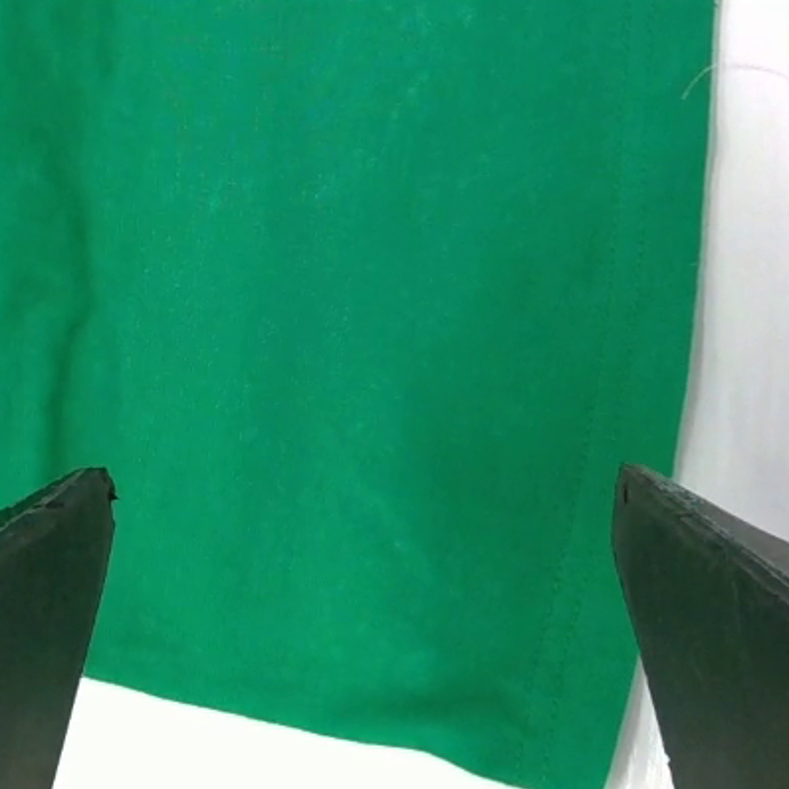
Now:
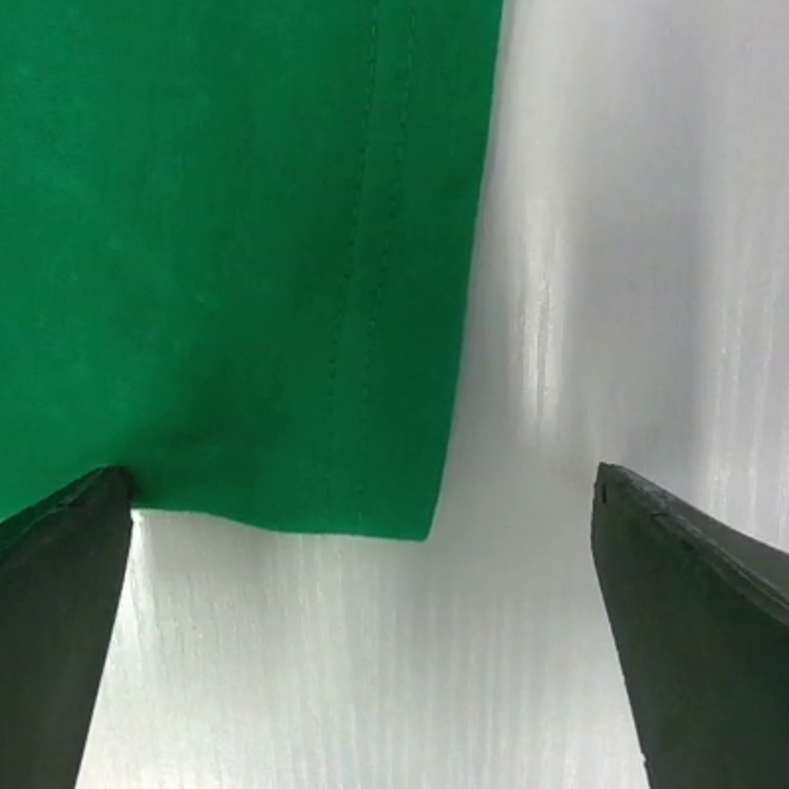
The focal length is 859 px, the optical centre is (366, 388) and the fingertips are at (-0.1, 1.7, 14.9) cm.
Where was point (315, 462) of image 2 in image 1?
[515, 728]
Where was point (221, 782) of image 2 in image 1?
out of view
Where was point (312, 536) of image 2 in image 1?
[505, 786]
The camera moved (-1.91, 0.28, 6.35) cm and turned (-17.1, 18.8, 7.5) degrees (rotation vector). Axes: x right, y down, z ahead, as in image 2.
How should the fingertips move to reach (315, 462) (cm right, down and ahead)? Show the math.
Match in image 1: (515, 728)
Lens distortion: small
With the camera's turn undone = (515, 728) rotated by (17.1, -18.8, -7.5) degrees = (253, 450)
Shift in x = 253 − 315 = -62 px
Pixels from centre = 253 − 366 = -113 px
Depth = (focal length × move right − pixels from centre × move ahead) / shift = (859 × (-1.91) − (-113) × 6.35) / (-62) = (-1640.69 − (-717.55)) / (-62) = -923.14 / (-62) = 14.9 cm
Right of the camera = (x − centre x) × depth / focal length = (315 − 366) × 14.9 / 859 = -0.9 cm
Down from the camera = (y − centre y) × depth / focal length = (462 − 388) × 14.9 / 859 = 1.3 cm
From the fingertips = (right, down, depth) − fingertips = (-0.9, 1.3, 14.9) − (-0.1, 1.7, 14.9) = (-0.8, -0.4, 0.0) cm
Would the fingertips close on that exact spot? yes
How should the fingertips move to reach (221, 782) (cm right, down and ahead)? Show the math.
Match in image 1: out of view, so can't triangulate
Depth ≈ 17.0 cm
Right of the camera = (x − centre x) × depth / focal length = (221 − 366) × 17.0 / 859 = -2.9 cm
Down from the camera = (y − centre y) × depth / focal length = (782 − 388) × 17.0 / 859 = 7.8 cm
From the fingertips = (right, down, depth) − fingertips = (-2.9, 7.8, 17.0) − (-0.1, 1.7, 14.9) = (-2.8, 6.1, 2.1) cm
Would the fingertips close on that exact spot? no
